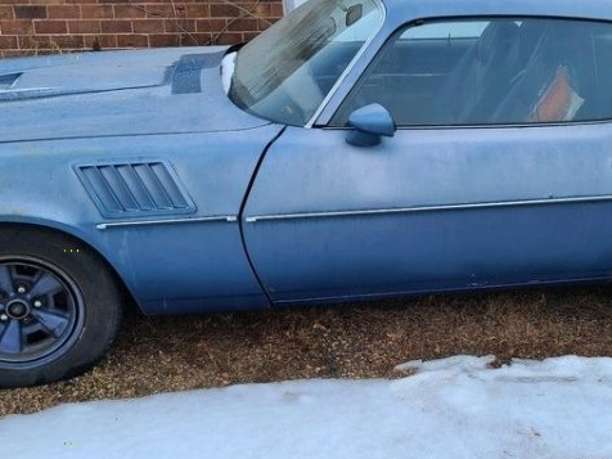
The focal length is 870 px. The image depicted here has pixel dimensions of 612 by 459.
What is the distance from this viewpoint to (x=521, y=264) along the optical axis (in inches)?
133

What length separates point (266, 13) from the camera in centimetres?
847

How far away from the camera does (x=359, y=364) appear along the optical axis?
3.53 meters

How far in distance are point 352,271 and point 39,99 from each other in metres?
1.38

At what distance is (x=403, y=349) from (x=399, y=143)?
92 centimetres

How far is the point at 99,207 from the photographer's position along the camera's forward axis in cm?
315

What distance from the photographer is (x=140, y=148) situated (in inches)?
125

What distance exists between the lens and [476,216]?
10.6 ft

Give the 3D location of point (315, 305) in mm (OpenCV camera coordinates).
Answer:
(42, 302, 3488)

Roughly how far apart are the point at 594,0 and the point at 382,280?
1381mm

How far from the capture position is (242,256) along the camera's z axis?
3241 millimetres

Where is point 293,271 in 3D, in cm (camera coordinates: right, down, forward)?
(-4, 16, 330)

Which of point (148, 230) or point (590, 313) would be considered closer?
point (148, 230)

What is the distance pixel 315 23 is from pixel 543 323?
1.63 meters

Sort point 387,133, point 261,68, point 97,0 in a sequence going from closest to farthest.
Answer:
point 387,133 < point 261,68 < point 97,0

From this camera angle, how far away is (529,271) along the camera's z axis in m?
3.41

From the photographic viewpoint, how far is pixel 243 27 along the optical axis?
8.49 m

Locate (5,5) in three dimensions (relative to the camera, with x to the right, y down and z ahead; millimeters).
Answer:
(-2632, -1980, 8291)

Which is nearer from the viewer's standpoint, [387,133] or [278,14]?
[387,133]

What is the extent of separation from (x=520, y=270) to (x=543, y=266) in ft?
0.31

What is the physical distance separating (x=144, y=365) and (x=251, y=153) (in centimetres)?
100

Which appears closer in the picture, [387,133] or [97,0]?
[387,133]

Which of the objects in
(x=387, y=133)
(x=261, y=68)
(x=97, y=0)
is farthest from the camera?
(x=97, y=0)
